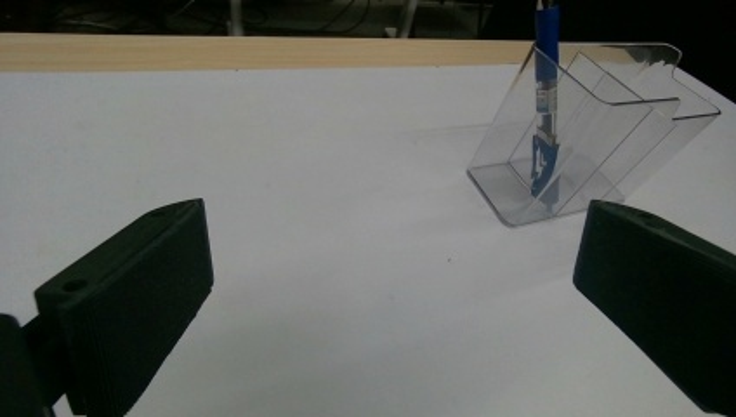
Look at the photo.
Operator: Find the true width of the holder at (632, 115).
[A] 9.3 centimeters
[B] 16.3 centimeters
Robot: [B] 16.3 centimeters
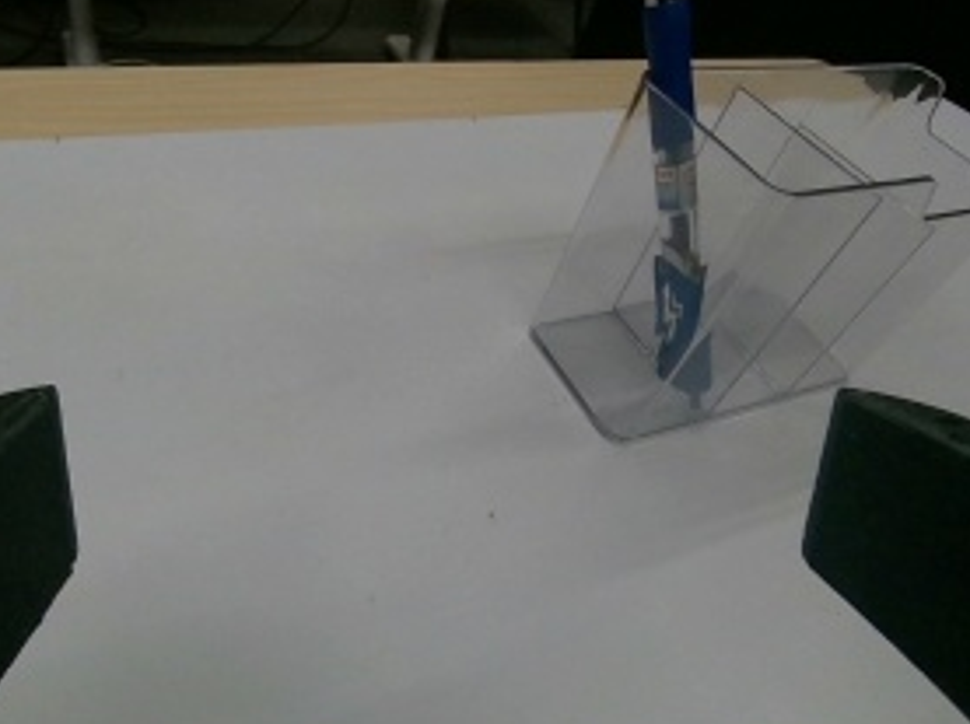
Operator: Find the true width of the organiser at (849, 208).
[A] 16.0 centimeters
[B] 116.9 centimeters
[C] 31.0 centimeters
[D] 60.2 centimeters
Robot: [A] 16.0 centimeters
